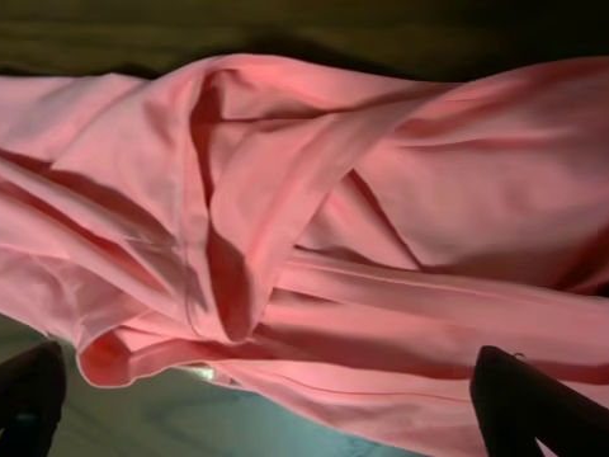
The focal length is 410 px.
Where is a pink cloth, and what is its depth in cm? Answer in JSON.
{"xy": [293, 222], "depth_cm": 20.8}
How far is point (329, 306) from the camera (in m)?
0.20
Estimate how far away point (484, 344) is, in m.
0.17
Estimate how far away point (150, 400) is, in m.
0.28
